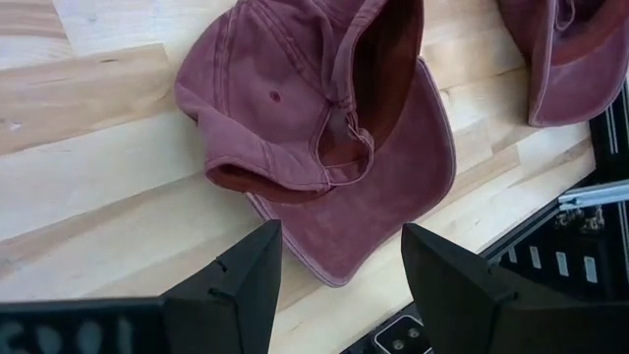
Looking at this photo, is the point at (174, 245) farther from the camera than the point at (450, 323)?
Yep
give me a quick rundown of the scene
A maroon fabric cap lies on a light wooden surface, with the black gripper fingers at the bottom edge of the view. Part of a similar maroon item shows at the top right. Below that, off the edge of the wood, there's some black equipment with a pale metal bar.
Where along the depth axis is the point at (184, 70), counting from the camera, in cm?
20.1 cm or so.
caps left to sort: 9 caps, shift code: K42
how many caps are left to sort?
There are 9 caps left to sort.
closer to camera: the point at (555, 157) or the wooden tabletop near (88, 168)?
The wooden tabletop near (88, 168) is nearer.
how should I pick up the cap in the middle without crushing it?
Pinch the edge of the brim gently and lift slowly so the soft crown isn't squashed.
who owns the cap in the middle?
Can't tell from the photo.
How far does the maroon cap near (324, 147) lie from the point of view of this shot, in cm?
Somewhere near 26.1 cm.
